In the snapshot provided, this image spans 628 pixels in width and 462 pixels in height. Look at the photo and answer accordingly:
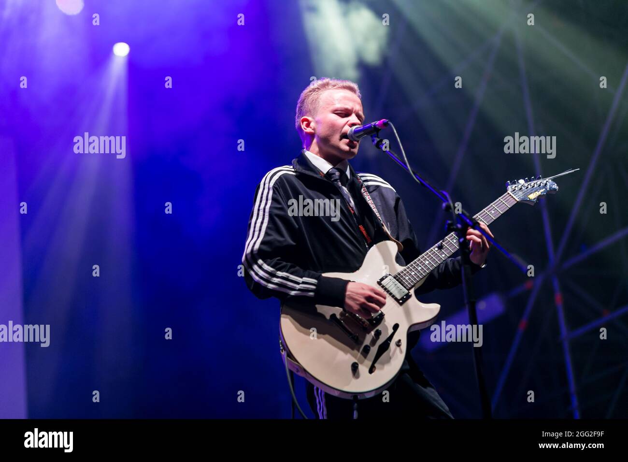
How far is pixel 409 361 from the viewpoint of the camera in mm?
2830

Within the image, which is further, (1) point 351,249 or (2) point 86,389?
(2) point 86,389

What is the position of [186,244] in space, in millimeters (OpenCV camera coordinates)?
(-958, 100, 4203)

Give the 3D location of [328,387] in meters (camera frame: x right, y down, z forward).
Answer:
(0.07, 0.72, 2.57)

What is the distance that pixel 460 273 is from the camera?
3.00 meters

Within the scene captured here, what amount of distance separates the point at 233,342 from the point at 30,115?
2276 millimetres

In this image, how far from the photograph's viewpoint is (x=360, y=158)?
430 centimetres

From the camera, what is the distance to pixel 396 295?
2.81 meters

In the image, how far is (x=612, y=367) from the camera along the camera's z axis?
4.18 meters

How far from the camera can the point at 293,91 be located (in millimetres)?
4289

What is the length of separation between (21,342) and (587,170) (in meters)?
4.43

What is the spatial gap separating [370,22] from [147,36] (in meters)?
1.73

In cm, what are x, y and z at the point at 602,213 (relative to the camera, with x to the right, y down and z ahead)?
(223, -13, 432)

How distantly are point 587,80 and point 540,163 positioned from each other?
0.78 m

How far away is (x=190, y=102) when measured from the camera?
13.9ft

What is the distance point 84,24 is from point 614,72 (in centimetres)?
412

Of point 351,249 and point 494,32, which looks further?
point 494,32

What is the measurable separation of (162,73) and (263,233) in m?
2.08

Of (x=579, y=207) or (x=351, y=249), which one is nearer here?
(x=351, y=249)

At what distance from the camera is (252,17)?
432 cm

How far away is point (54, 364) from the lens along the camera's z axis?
4031mm
